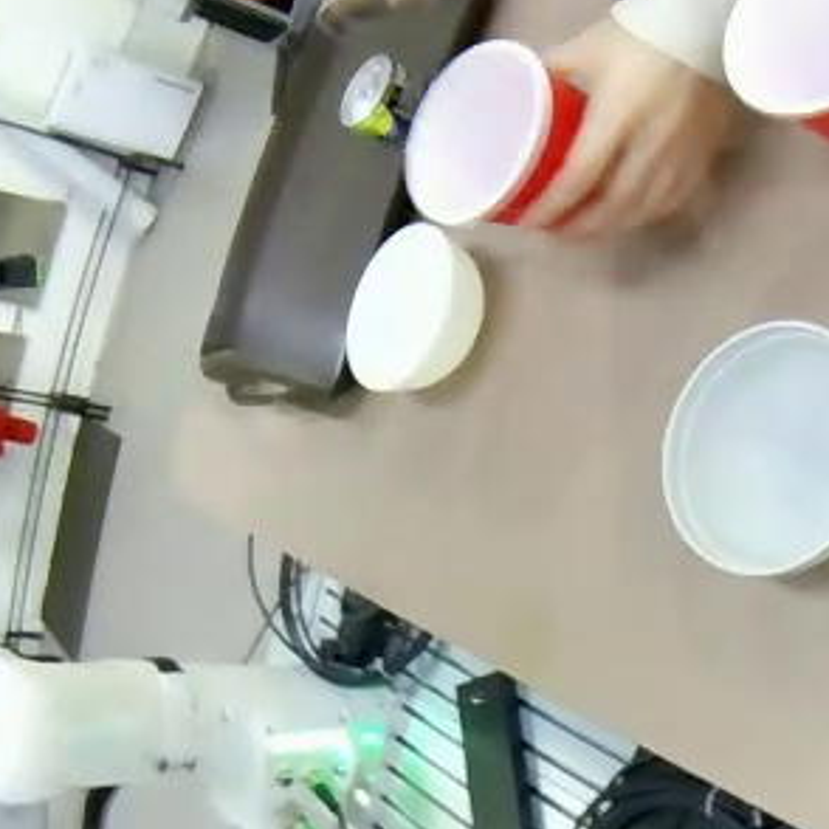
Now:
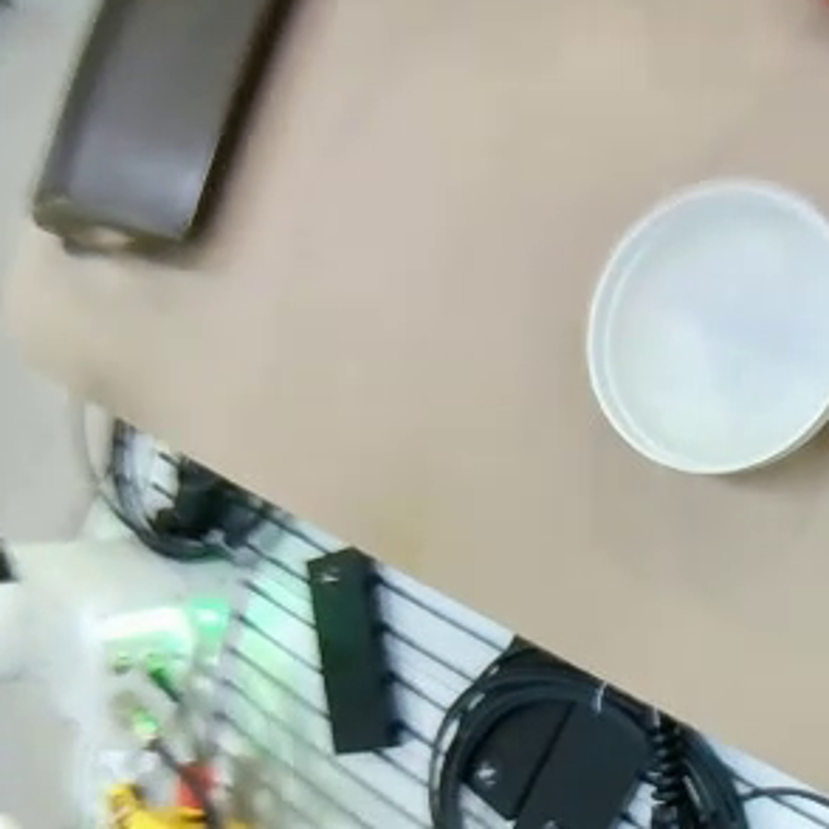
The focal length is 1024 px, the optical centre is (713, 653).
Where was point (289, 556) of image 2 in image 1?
[442, 683]
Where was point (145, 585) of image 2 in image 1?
[311, 707]
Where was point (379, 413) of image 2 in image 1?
[502, 541]
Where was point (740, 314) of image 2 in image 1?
[798, 438]
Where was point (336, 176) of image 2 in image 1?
[464, 333]
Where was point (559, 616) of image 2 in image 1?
[653, 715]
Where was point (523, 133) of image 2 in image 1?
[616, 290]
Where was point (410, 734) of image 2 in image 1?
out of view
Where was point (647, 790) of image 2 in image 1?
out of view
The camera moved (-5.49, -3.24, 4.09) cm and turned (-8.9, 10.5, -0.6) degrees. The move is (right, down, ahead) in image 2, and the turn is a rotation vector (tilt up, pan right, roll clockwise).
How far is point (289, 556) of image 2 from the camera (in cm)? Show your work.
In image 1: (442, 683)
Lens distortion: too large to triangulate
Depth ≈ 74.9 cm
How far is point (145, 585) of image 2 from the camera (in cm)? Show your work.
In image 1: (311, 707)
Lens distortion: too large to triangulate
Depth ≈ 75.4 cm
